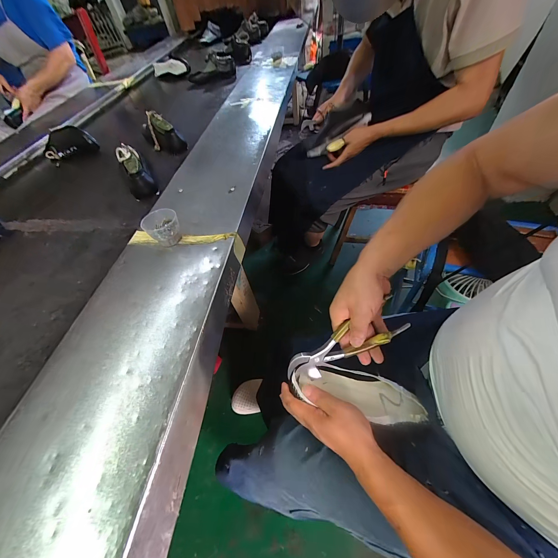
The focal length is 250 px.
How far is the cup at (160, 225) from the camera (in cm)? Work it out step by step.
Opposite edges: (140, 227), (180, 227)
Physical span ~ 7.6 cm
Span in pixels = 180 - 140 = 40 px
Distance from the camera = focal length * physical span / span in pixels = 250 * 7.6 / 40 = 47.5 cm
